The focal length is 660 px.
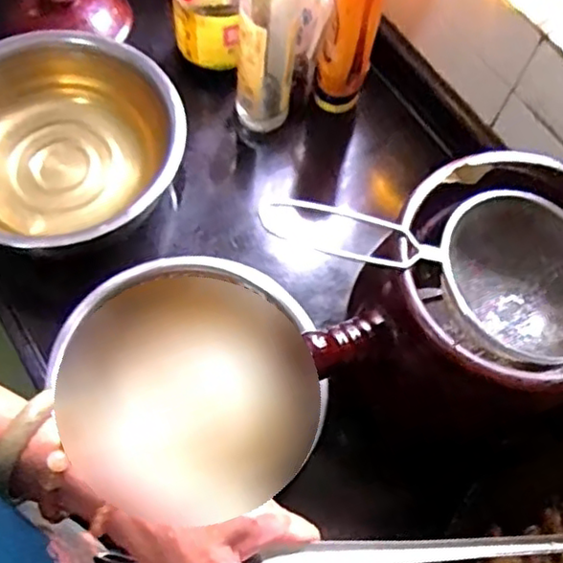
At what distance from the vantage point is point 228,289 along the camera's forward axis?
1.979ft

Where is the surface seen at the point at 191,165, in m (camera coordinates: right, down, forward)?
(-0.111, -0.135, 0.794)

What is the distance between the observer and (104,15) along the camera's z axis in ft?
2.837

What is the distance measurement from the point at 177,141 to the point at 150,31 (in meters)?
0.229

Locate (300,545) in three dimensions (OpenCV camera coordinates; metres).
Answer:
(0.010, 0.160, 0.384)

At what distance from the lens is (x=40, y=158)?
0.711 meters

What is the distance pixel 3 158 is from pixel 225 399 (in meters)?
0.356

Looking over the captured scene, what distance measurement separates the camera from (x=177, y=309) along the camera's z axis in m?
0.599

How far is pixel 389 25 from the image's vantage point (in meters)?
0.814

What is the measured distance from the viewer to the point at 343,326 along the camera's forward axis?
50.4 cm

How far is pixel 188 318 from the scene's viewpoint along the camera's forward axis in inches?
23.94

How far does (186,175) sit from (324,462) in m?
0.393

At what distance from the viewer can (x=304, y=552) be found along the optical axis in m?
0.383

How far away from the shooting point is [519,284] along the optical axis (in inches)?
21.95

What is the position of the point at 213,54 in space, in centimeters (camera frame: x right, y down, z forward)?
(-8.3, -26.4, 80.2)

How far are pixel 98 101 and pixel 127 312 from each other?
280 millimetres
